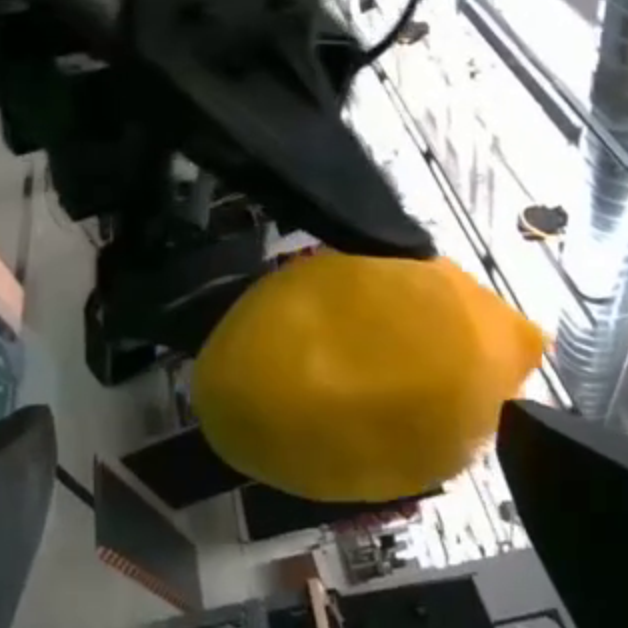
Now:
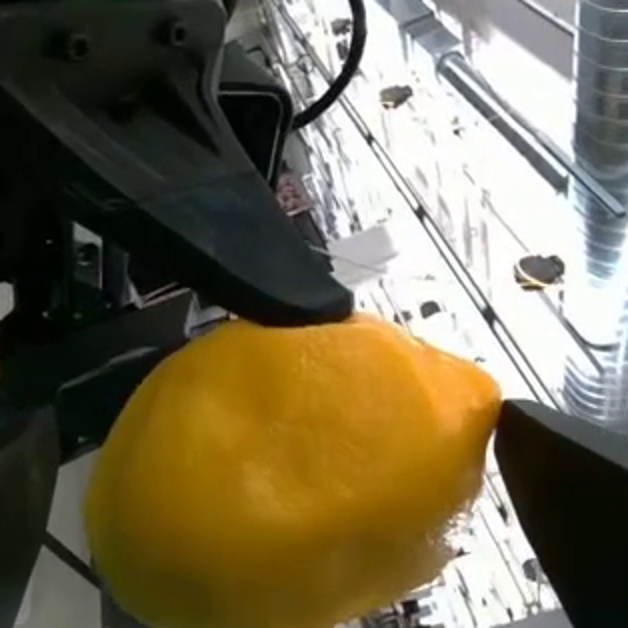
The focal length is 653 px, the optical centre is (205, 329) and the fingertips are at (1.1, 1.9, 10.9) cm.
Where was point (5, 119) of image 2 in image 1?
[143, 77]
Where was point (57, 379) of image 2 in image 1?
[156, 301]
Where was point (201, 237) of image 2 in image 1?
[310, 184]
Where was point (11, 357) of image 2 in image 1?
[113, 282]
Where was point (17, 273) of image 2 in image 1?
[121, 206]
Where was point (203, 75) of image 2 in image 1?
[306, 39]
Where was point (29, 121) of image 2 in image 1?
[172, 87]
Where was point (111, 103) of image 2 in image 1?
[228, 62]
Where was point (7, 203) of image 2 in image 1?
[119, 145]
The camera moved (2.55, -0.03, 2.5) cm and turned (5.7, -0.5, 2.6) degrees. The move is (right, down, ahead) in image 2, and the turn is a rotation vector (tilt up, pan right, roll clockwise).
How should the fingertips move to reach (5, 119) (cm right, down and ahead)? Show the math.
Same point in image 1: (143, 77)
Lens distortion: small
Corrected for the turn = (143, 77) rotated by (-5.7, 0.5, -2.6) degrees = (141, 152)
Parallax in x = 141 - 5 = 136 px
Pixels from centre = 141 - 205 = -64 px
Depth = (focal length * move right - pixels from centre * move ahead) / parallax = (653 * 2.55 - (-64) * 2.5) / 136 = (1665.15 - (-160)) / 136 = 1825.15 / 136 = 13.4 cm
Right of the camera = (x - centre x) * depth / focal length = (5 - 205) * 13.4 / 653 = -4.1 cm
Down from the camera = (y - centre y) * depth / focal length = (119 - 329) * 13.4 / 653 = -4.3 cm
From the fingertips = (right, down, depth) - fingertips = (-4.1, -4.3, 13.4) - (1.1, 1.9, 10.9) = (-5.2, -6.2, 2.5) cm
Is that point where the fingertips would close? no
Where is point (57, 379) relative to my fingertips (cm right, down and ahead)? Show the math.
Same point in image 1: (156, 301)
Lens distortion: small
Corrected for the turn = (156, 301) rotated by (-5.7, 0.5, -2.6) degrees = (162, 368)
Parallax in x = 162 - 57 = 105 px
Pixels from centre = 162 - 205 = -43 px
Depth = (focal length * move right - pixels from centre * move ahead) / parallax = (653 * 2.55 - (-43) * 2.5) / 105 = (1665.15 - (-107.5)) / 105 = 1772.65 / 105 = 16.9 cm
Right of the camera = (x - centre x) * depth / focal length = (57 - 205) * 16.9 / 653 = -3.8 cm
Down from the camera = (y - centre y) * depth / focal length = (379 - 329) * 16.9 / 653 = 1.3 cm
From the fingertips = (right, down, depth) - fingertips = (-3.8, 1.3, 16.9) - (1.1, 1.9, 10.9) = (-4.9, -0.6, 6.0) cm
Is that point where the fingertips would close? no
